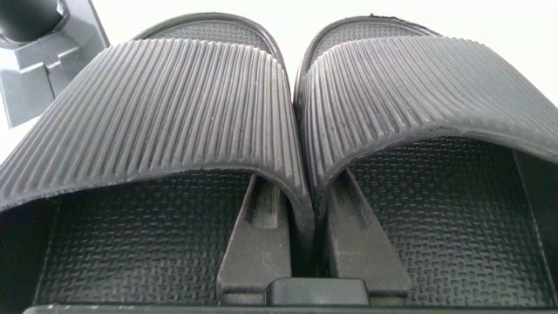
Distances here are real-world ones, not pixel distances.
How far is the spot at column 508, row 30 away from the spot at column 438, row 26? Looks like 3.3 inches.
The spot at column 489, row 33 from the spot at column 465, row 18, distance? Best guess: 1.4 inches.
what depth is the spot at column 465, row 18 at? Roughly 14.4 inches.
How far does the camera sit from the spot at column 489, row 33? The spot at column 489, row 33 sits about 14.0 inches away.
